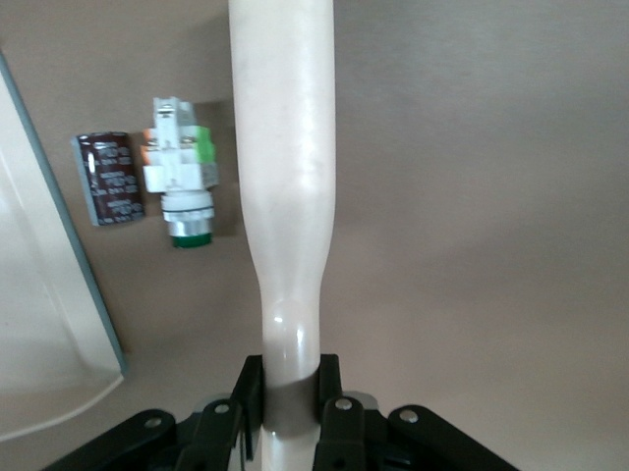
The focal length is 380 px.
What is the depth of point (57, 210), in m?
0.231
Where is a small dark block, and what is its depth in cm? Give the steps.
Pixel: (111, 180)
Edge pixels: (99, 133), (121, 222)
Span in pixels = sqrt((121 - 99)^2 + (222 - 133)^2) = 92 px
Real span: about 5.2 cm
Distance from the camera = focal length * real span / span in pixels = 380 * 5.2 / 92 = 21.5 cm
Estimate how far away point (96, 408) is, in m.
0.273
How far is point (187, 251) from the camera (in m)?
0.245
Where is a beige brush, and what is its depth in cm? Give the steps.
Pixel: (283, 147)
Edge pixels: (247, 236), (331, 233)
Span in pixels = sqrt((331 - 247)^2 + (236 - 233)^2) = 84 px
Real span: about 3.2 cm
Distance from the camera = focal length * real span / span in pixels = 380 * 3.2 / 84 = 14.5 cm
